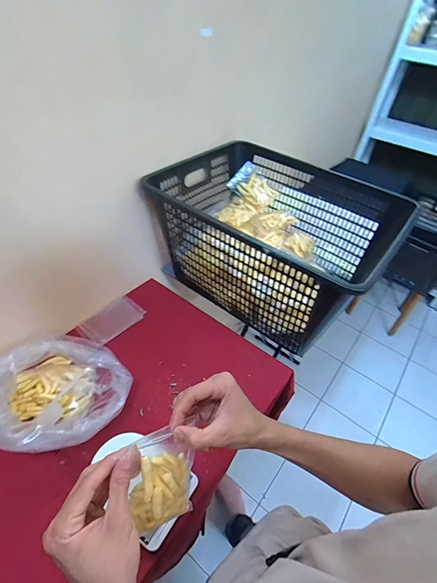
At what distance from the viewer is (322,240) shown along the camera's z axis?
0.95 meters

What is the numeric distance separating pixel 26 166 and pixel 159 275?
0.45m

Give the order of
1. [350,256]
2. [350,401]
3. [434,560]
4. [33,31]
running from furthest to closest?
1. [350,401]
2. [350,256]
3. [33,31]
4. [434,560]

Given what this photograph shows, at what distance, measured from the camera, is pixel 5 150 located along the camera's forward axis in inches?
25.29

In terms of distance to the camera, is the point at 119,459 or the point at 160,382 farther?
the point at 160,382

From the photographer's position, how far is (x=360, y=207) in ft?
2.86

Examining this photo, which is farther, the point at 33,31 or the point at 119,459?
the point at 33,31

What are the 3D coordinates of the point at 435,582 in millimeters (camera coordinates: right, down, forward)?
(146, 195, 214)

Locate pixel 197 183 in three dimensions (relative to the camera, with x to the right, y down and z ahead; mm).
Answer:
(-59, -310, 912)

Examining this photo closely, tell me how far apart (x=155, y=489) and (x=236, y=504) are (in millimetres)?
1144

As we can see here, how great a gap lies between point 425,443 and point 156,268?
1632 millimetres

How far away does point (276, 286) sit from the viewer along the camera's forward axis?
0.65 metres

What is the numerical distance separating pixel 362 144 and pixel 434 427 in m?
1.69

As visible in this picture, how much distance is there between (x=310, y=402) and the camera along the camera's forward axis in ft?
5.57

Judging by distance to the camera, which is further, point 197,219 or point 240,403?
point 197,219

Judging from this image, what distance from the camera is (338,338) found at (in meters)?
1.99

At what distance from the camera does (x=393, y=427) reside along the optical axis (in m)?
1.65

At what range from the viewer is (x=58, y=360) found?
73.1 cm

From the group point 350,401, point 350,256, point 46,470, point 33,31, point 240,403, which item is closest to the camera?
point 240,403

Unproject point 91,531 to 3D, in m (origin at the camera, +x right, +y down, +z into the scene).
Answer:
(-0.117, 0.221, 0.294)

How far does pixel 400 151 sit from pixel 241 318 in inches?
70.41

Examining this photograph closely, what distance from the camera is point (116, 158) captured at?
67.2cm

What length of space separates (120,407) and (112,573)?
1.205ft
